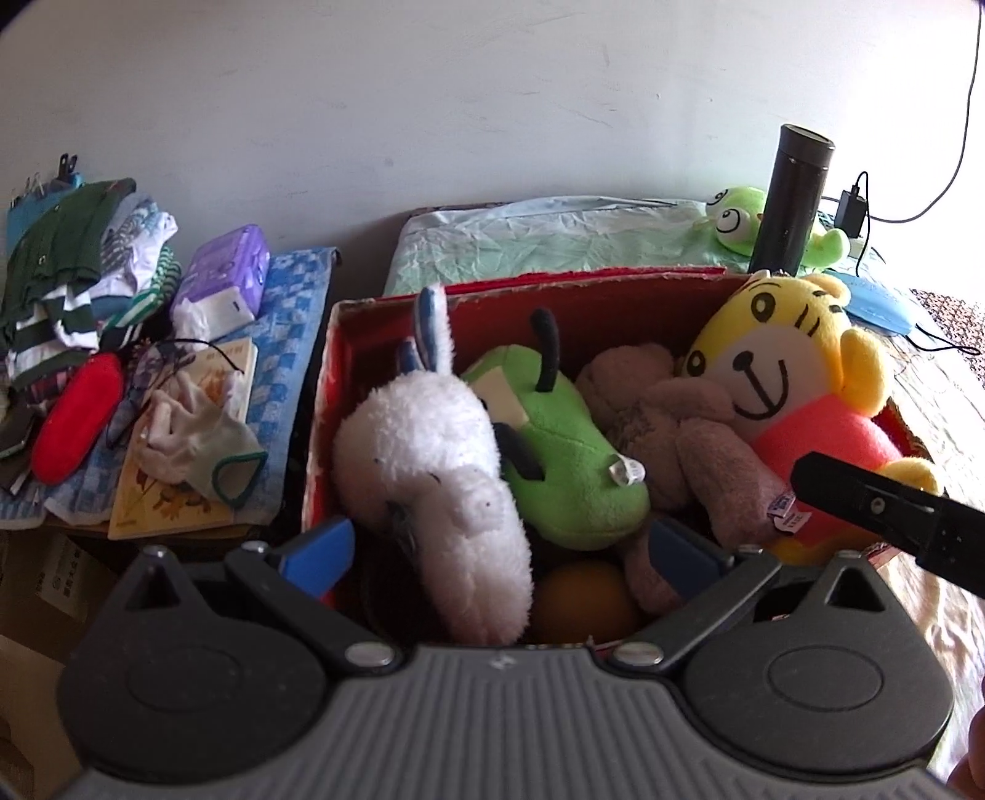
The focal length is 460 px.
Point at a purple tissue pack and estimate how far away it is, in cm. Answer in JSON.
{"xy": [220, 290], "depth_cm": 41.4}
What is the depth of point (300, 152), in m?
0.530
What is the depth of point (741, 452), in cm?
20.0
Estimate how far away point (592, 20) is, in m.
0.426
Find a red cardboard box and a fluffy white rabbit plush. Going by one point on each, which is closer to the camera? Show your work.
Red cardboard box: at (607, 309), depth ≈ 26.7 cm
Fluffy white rabbit plush: at (415, 468), depth ≈ 16.7 cm
Depths: 16.7 < 26.7
Answer: fluffy white rabbit plush
